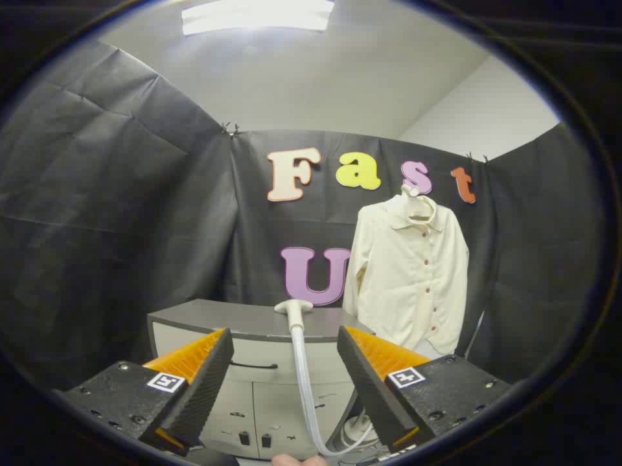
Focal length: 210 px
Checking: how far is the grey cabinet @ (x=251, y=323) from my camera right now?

I'd say 44.1 centimetres.

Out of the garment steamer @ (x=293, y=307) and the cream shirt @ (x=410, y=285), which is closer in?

the garment steamer

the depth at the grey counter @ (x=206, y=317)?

Approximately 43.4 centimetres.

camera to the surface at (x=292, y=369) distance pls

Close to 36.0 centimetres.

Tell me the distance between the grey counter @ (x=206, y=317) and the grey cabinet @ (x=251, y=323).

Roughly 11.7 centimetres in a straight line.

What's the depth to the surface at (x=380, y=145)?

Depth: 109.5 centimetres.

